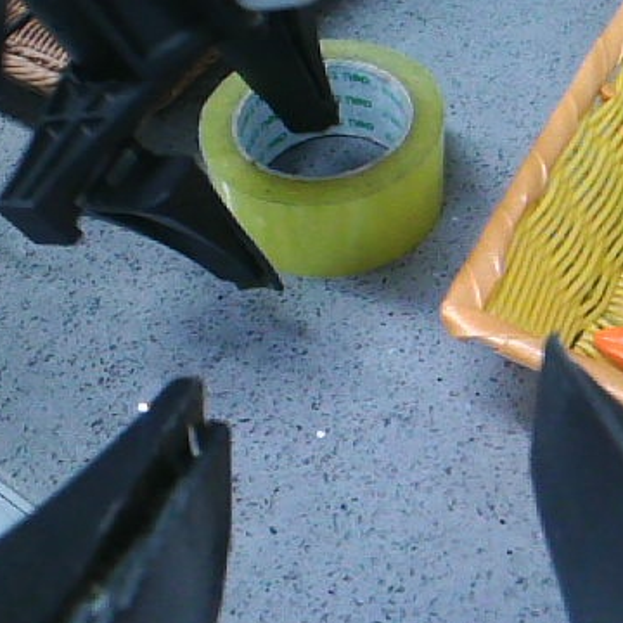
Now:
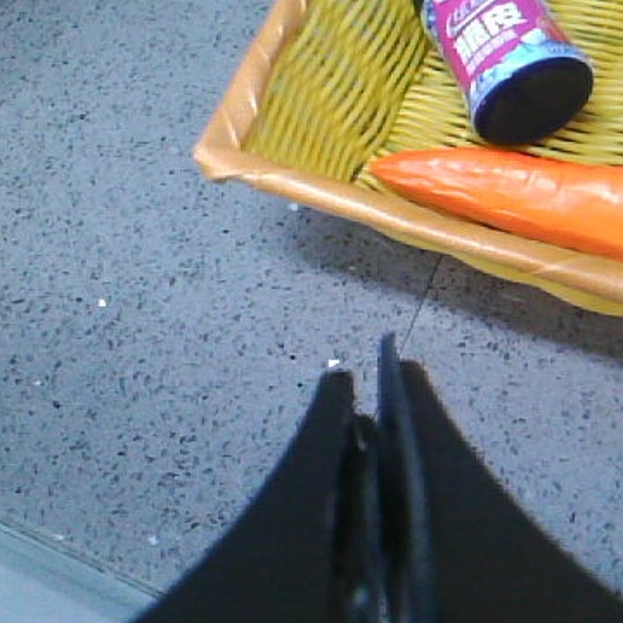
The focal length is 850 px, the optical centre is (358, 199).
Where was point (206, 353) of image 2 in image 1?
[417, 502]
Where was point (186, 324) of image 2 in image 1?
[398, 468]
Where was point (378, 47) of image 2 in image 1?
[604, 218]
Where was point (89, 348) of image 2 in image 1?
[306, 478]
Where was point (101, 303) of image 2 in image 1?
[319, 434]
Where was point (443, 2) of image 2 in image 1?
out of view
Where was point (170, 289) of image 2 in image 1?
[384, 430]
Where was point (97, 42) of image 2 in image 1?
hidden
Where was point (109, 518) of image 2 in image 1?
out of view
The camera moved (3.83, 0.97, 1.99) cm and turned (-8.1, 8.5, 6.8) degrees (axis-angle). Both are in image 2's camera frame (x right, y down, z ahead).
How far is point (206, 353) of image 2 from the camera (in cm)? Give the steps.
In image 1: (417, 502)
Lens distortion: small
Corrected for the turn = (417, 502) rotated by (8.1, -8.5, -6.8) degrees = (318, 371)
Parallax in x = 318 - 206 = 112 px
Pixels from centre = 318 - 358 = -40 px
Depth = (focal length · move right - pixels from centre · move ahead) / parallax = (850 · 3.83 - (-40) · 1.99) / 112 = (3255.5 - (-79.6)) / 112 = 3335.1 / 112 = 29.8 cm
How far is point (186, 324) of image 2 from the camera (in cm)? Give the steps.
In image 1: (398, 468)
Lens distortion: small
Corrected for the turn = (398, 468) rotated by (8.1, -8.5, -6.8) degrees = (296, 342)
Parallax in x = 296 - 186 = 110 px
Pixels from centre = 296 - 358 = -62 px
Depth = (focal length · move right - pixels from centre · move ahead) / parallax = (850 · 3.83 - (-62) · 1.99) / 110 = (3255.5 - (-123.38)) / 110 = 3378.88 / 110 = 30.7 cm
